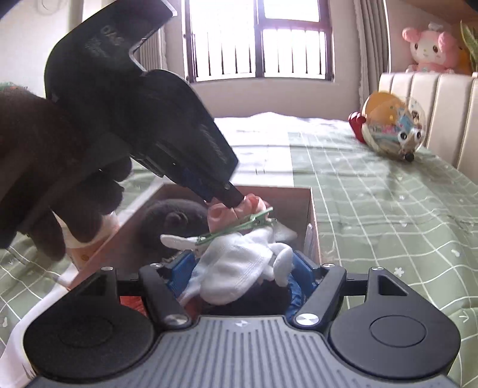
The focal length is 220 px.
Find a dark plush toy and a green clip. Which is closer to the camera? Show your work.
Dark plush toy: pixel (178, 217), depth ≈ 20.9 cm
Green clip: pixel (259, 221), depth ≈ 17.7 cm
Comparison: 17.7 < 20.9
Closer: green clip
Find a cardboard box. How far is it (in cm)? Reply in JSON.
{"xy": [292, 203], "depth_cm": 25.6}
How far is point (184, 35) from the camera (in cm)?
167.0
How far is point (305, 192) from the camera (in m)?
0.25
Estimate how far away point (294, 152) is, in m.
0.59
